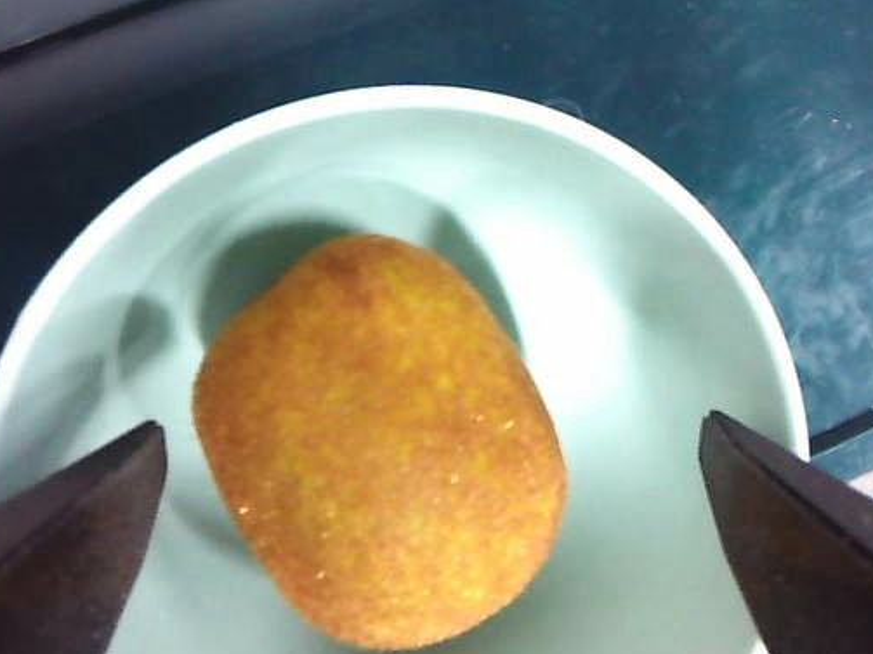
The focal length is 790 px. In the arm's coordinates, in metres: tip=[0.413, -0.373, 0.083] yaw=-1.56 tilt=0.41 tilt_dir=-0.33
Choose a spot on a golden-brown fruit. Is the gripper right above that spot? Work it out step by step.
Golden-brown fruit: at (375, 429)
Spot straight below the gripper: (442, 436)
Offset right in the image ≈ -0.010 m
Offset up in the image ≈ 0.001 m
Image right, in the arm's axes = (cos(yaw), sin(yaw)) = (cos(-1.56), sin(-1.56)) = (0.011, -1.000)
Image up, in the arm's axes = (-sin(yaw), cos(yaw)) = (1.000, 0.011)
Move = offset right × image right + offset up × image up = -0.010 × (0.011, -1.000) + 0.001 × (1.000, 0.011) = (0.001, 0.010) m
Target = tip + move = (0.413, -0.373) + (0.001, 0.010) = (0.414, -0.363) m
Distance to move = √(0.001² + 0.010²) = 0.010 m
Lined up (within 0.02 m)? 0.010 < 0.02, so yes
